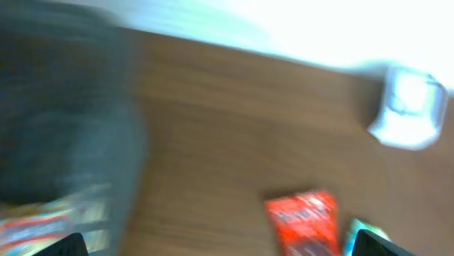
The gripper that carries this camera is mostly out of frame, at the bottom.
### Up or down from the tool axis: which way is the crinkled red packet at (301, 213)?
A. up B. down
B.

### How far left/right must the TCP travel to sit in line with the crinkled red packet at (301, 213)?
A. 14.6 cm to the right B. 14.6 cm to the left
A.

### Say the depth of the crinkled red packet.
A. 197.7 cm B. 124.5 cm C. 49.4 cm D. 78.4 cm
C.

